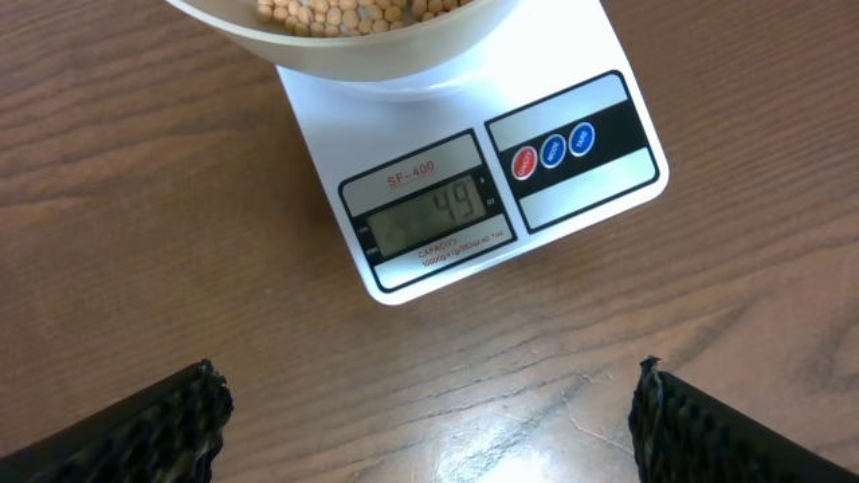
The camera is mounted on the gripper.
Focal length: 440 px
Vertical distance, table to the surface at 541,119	0.8 inches
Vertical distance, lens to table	8.5 inches
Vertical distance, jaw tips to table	4.6 inches
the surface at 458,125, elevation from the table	0.8 inches
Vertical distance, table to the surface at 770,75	0.0 inches
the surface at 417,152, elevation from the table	0.8 inches
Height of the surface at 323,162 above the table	0.9 inches
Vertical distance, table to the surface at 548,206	0.6 inches
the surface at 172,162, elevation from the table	0.0 inches
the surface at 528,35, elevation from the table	0.9 inches
